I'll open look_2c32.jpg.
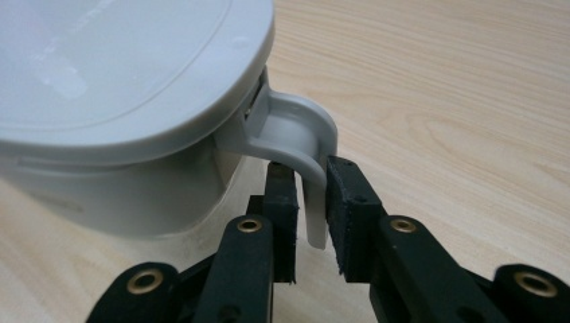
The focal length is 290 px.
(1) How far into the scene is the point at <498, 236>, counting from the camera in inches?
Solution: 6.2
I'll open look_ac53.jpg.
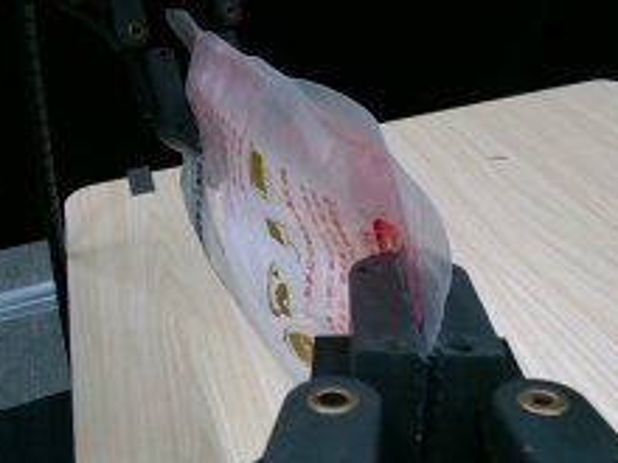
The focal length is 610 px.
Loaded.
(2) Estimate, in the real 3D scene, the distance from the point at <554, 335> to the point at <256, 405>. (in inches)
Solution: 7.5
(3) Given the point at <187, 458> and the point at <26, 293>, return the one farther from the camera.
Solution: point at <26, 293>
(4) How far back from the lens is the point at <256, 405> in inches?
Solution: 13.7
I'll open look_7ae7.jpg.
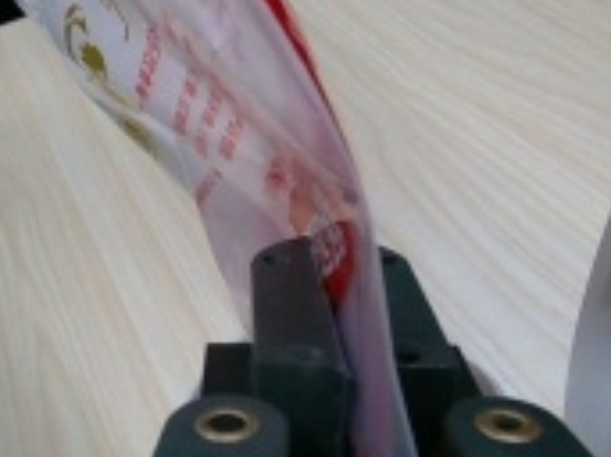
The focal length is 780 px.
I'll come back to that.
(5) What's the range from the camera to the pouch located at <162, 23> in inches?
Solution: 5.6
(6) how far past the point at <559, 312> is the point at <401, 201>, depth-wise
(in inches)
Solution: 2.2
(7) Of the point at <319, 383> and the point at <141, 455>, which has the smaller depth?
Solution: point at <319, 383>
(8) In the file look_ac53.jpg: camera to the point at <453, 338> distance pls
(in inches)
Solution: 3.2
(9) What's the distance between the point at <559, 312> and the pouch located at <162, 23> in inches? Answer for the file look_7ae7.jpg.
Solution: 8.9
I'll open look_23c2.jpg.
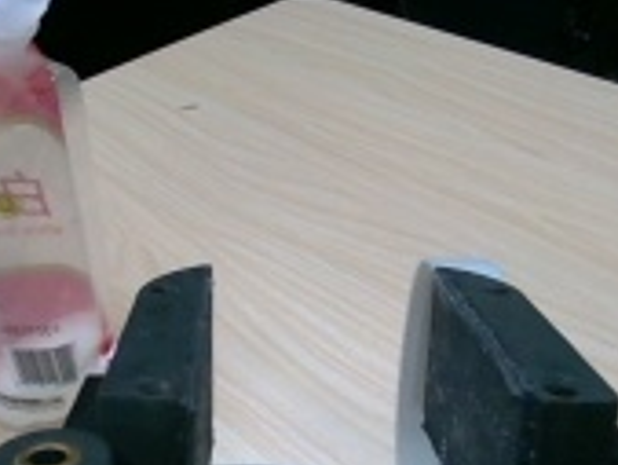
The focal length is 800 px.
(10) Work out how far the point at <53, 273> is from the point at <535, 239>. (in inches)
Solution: 10.2
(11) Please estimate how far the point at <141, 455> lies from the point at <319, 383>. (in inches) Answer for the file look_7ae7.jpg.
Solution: 9.0
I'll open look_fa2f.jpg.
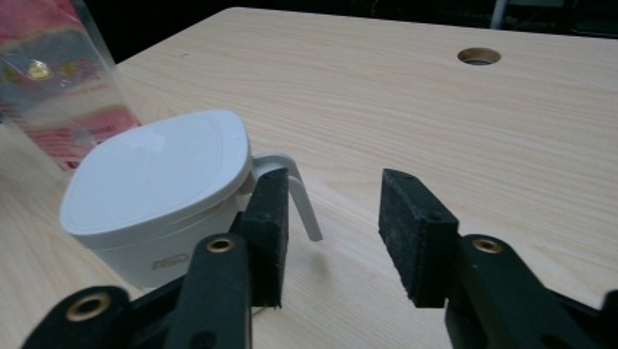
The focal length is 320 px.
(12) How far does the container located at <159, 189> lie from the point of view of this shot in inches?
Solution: 5.3
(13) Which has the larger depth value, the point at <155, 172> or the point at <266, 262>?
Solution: point at <155, 172>
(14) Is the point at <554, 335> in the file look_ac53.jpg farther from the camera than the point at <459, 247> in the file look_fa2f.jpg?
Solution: yep
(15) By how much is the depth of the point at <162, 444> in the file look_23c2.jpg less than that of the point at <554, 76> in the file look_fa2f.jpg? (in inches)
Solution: 10.7
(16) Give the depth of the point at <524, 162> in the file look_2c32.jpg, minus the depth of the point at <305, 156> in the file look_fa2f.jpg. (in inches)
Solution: -4.9
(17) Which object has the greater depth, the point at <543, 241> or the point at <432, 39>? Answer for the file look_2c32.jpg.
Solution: point at <432, 39>
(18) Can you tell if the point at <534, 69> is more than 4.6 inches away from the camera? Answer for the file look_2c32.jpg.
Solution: yep
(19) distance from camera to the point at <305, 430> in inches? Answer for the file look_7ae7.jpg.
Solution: 3.1
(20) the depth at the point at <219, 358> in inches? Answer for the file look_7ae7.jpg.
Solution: 3.6
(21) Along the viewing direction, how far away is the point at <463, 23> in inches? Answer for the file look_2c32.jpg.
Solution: 10.9
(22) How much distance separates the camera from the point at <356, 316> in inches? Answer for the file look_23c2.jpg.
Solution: 15.6
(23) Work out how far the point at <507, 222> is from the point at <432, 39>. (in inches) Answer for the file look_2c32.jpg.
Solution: 7.0
